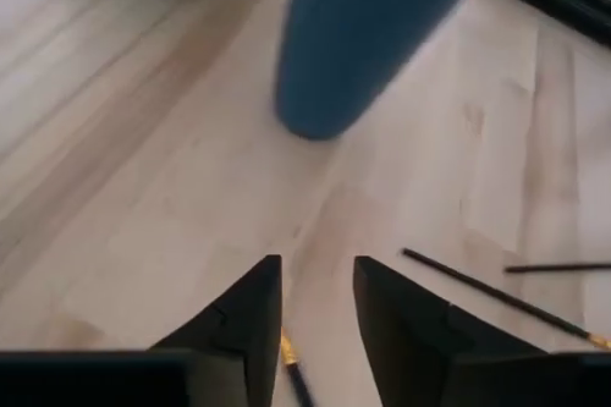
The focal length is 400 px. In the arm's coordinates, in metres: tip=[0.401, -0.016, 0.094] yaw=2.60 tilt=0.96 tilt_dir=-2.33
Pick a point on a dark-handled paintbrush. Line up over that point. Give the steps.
Dark-handled paintbrush: pixel (297, 378)
Where the gripper would land: (246, 355)
Error right in the image ~ 0.025 m
Error up in the image ~ -0.009 m
Image right, in the arm's axes = (cos(yaw), sin(yaw)) = (cos(2.60), sin(2.60)) = (-0.857, 0.516)
Image up, in the arm's axes = (-sin(yaw), cos(yaw)) = (-0.516, -0.857)
Move = error right * image right + error up * image up = 0.025 * (-0.857, 0.516) + (-0.009) * (-0.516, -0.857) = (-0.017, 0.021) m
New position = tip + move = (0.401, -0.016) + (-0.017, 0.021) = (0.384, 0.005) m
Length of the move = sqrt((-0.017)**2 + 0.021**2) = 0.027 m
Lined up before moving (within 0.02 m)? 0.027 >= 0.02, so no
